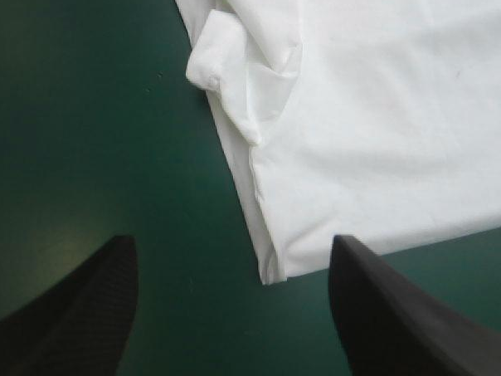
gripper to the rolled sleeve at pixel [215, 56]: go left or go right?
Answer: I'm going with left.
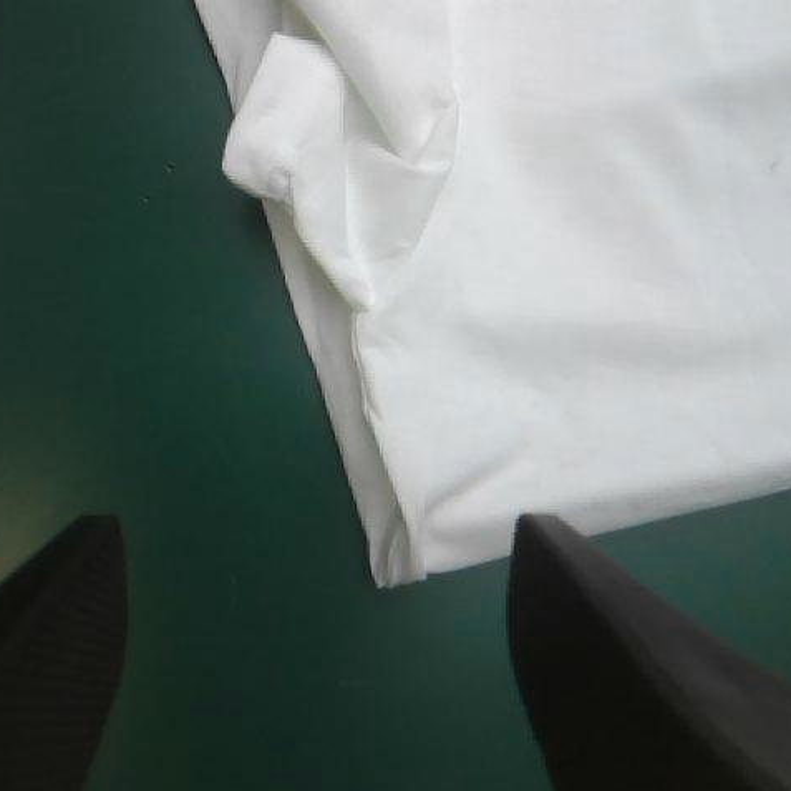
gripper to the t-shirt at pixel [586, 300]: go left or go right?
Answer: I'm going with right.
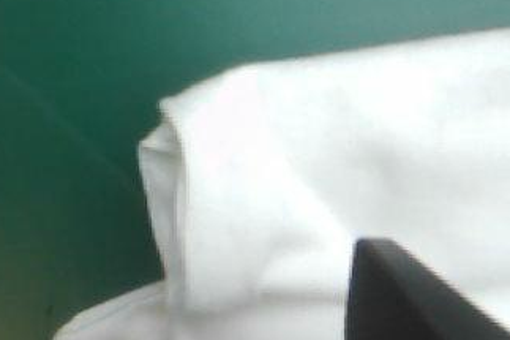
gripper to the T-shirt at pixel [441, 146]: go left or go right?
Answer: I'm going with right.
